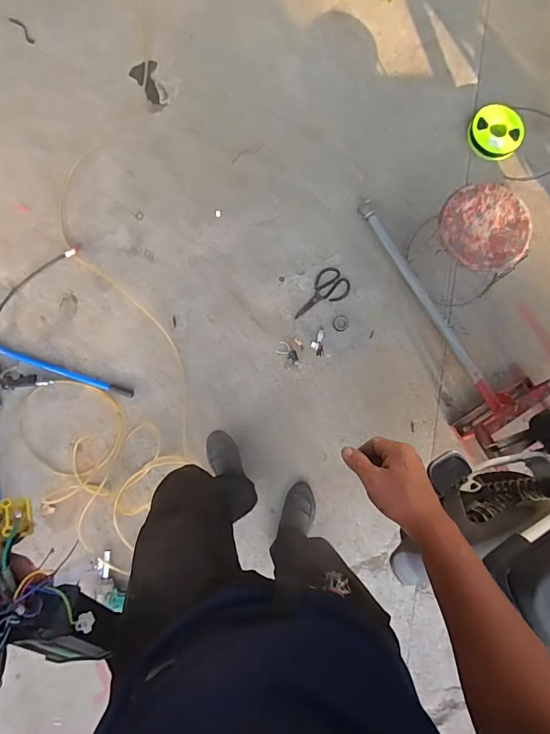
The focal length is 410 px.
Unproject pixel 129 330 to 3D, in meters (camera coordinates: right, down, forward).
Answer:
(-0.467, -0.114, 1.359)

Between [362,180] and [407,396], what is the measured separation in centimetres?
74.3

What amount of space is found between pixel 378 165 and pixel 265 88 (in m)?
0.452

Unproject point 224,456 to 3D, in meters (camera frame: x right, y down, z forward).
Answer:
(-0.148, 0.267, 1.228)

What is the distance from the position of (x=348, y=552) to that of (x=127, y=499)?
703 mm

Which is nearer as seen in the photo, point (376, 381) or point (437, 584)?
point (437, 584)

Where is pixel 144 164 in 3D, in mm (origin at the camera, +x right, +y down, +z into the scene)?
(-436, -676, 1437)

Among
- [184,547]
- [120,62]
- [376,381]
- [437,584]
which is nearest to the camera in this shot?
[437,584]

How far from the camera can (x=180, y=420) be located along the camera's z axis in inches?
52.25

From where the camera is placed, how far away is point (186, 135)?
4.776 ft

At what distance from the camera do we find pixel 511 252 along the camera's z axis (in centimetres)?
111.6

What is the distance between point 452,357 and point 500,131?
0.777m

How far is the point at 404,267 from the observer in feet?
4.443

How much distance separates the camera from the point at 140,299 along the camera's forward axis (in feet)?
4.512

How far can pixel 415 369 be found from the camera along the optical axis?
1.346m

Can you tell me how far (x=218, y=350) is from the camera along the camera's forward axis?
134.8cm

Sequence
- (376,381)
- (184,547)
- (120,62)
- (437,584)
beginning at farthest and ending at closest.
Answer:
(120,62)
(376,381)
(184,547)
(437,584)

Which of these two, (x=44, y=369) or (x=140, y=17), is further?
(x=140, y=17)

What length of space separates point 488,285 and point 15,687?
192.0 cm

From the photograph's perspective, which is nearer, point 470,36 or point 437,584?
point 437,584

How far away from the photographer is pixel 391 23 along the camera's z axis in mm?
1477

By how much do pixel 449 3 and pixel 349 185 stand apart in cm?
75.6

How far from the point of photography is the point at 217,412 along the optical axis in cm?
133.6
